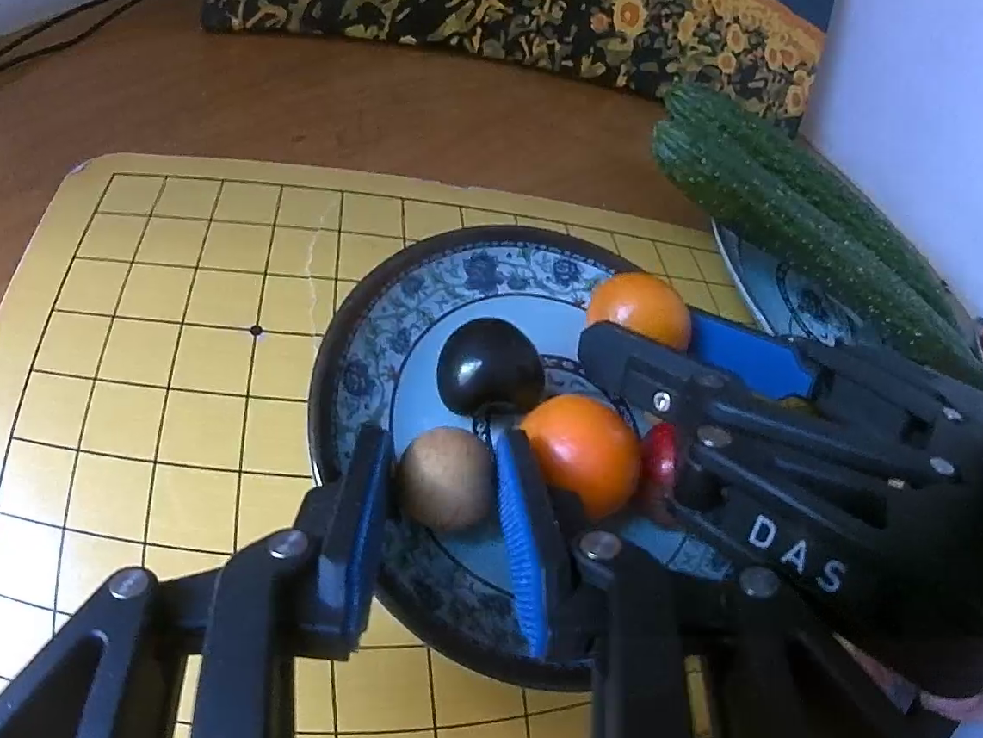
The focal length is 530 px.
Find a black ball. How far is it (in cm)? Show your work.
Location: (488, 363)
Opposite edges: (437, 370), (542, 362)
Span in the image = sqrt((542 - 437)^2 + (370 - 362)^2) = 105 px
True span: about 2.8 cm
Distance from the camera = focal length * true span / span in the image = 530 * 2.8 / 105 = 14.1 cm
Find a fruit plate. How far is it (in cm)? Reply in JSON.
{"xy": [445, 585], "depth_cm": 11.4}
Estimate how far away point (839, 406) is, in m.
0.119
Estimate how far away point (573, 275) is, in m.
0.187
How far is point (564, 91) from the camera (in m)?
0.314
